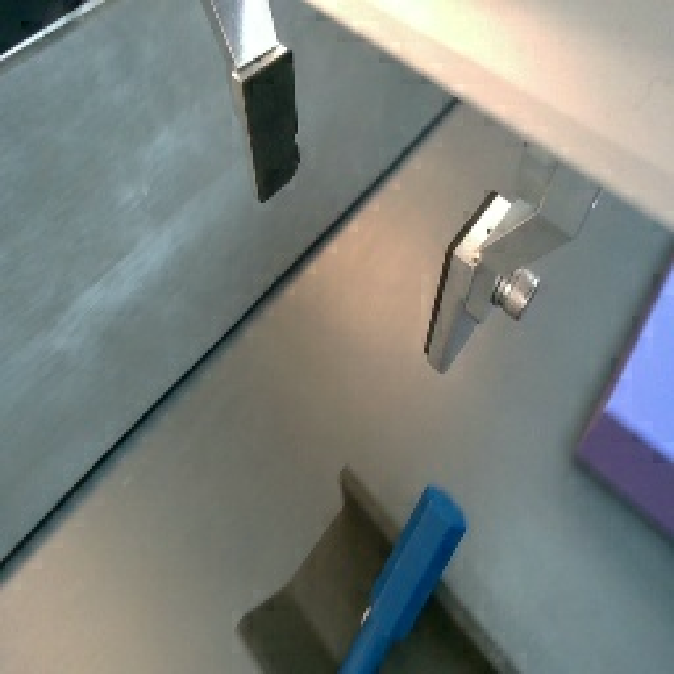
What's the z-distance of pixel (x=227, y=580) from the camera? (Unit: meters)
About 0.264m.

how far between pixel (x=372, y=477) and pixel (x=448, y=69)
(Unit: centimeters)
About 23.7cm.

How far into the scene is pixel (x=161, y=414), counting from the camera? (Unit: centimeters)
About 32.1cm.

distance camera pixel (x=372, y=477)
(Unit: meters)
About 0.283m.

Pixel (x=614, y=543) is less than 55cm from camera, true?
Yes.

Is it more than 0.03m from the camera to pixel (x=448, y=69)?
Yes.

